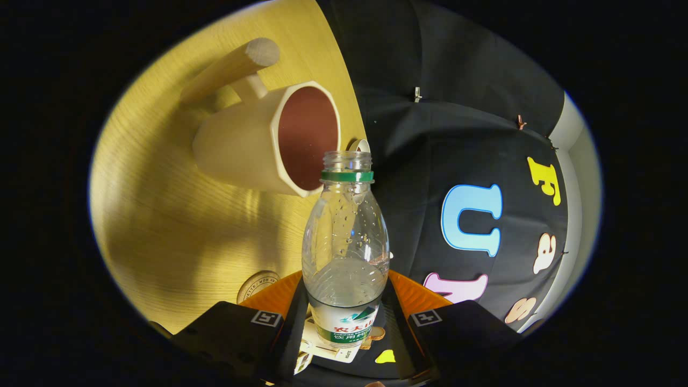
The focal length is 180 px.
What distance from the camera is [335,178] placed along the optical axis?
0.306 ft

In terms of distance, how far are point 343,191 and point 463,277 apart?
644mm

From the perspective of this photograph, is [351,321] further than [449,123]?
No

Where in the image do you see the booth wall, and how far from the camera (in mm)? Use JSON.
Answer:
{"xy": [457, 140], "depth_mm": 680}

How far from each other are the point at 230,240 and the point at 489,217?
2.561 ft

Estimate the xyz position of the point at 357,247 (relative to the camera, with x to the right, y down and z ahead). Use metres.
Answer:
(0.005, 0.029, 0.093)

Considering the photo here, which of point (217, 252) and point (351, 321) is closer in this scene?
point (351, 321)

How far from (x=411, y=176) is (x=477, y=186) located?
0.946 feet

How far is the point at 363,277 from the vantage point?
9.5 cm

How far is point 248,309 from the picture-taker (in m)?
0.065

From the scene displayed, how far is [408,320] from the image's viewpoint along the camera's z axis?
65 millimetres

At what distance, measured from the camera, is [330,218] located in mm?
95

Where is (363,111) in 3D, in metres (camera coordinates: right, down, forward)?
(0.086, -0.560, 0.848)

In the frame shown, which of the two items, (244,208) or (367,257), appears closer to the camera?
(367,257)

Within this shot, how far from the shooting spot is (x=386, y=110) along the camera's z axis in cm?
81.3

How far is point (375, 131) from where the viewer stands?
82.3 centimetres

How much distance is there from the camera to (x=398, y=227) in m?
0.601

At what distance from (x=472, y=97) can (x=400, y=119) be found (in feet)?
1.498
